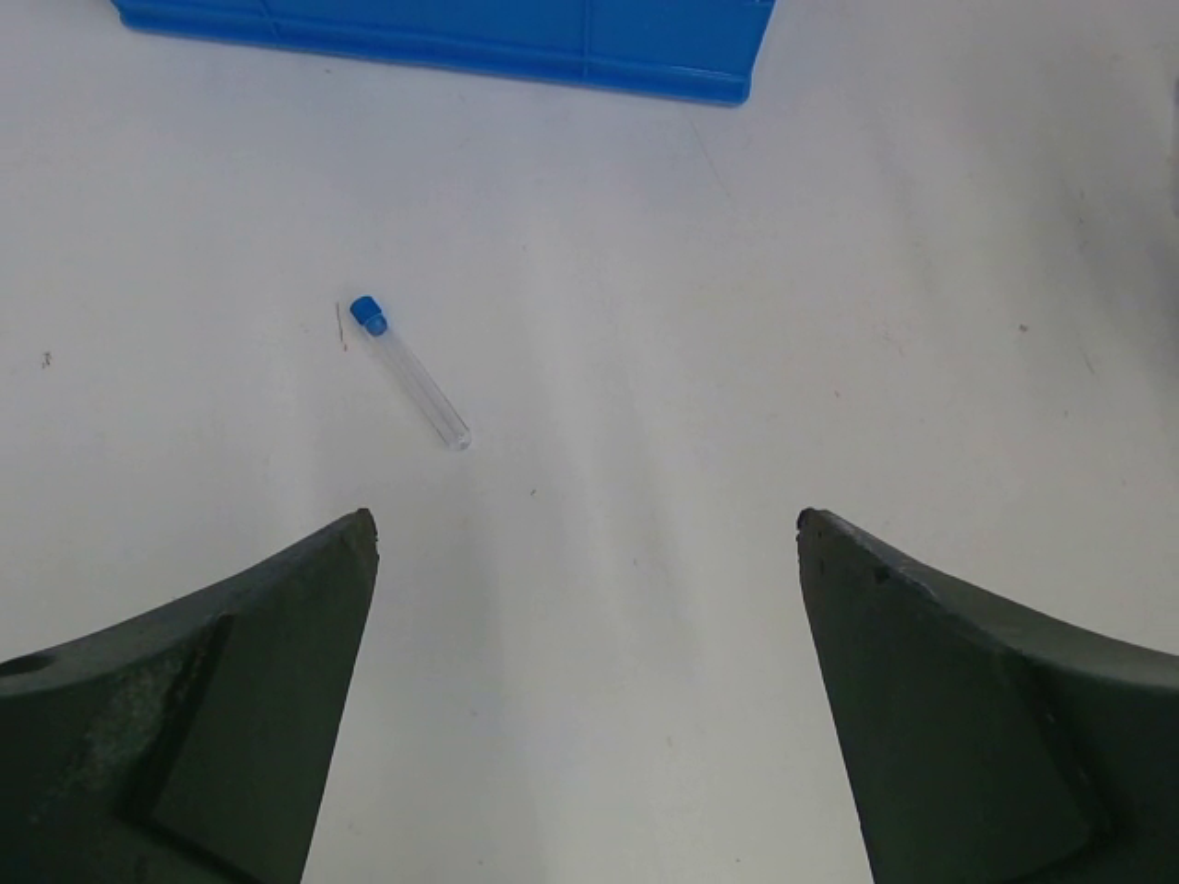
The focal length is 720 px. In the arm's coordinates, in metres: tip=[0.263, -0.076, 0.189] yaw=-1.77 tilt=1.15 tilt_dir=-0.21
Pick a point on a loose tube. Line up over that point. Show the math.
Loose tube: at (409, 371)
Where the gripper would land: (586, 592)
Gap right in the image ≈ -0.083 m
Gap up in the image ≈ 0.104 m
Image right, in the arm's axes = (cos(yaw), sin(yaw)) = (cos(-1.77), sin(-1.77)) = (-0.198, -0.980)
Image up, in the arm's axes = (-sin(yaw), cos(yaw)) = (0.980, -0.198)
Move = gap right × image right + gap up × image up = -0.083 × (-0.198, -0.980) + 0.104 × (0.980, -0.198) = (0.118, 0.061) m
New position = tip + move = (0.263, -0.076) + (0.118, 0.061) = (0.381, -0.015) m
Distance to move = √(0.118² + 0.061²) = 0.133 m
Already lined up (within 0.02 m)? 0.133 ≥ 0.02, so no
